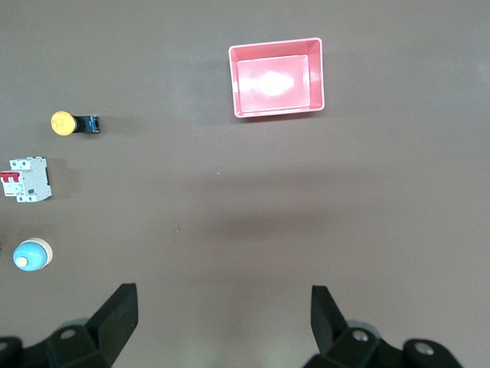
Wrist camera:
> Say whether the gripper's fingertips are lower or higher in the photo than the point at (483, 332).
higher
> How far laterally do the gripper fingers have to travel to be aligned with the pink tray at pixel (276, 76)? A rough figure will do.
right by 7 cm
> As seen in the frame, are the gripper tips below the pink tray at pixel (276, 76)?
yes
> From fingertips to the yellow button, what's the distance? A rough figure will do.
~45 cm
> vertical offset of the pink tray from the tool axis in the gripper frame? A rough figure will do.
up by 21 cm
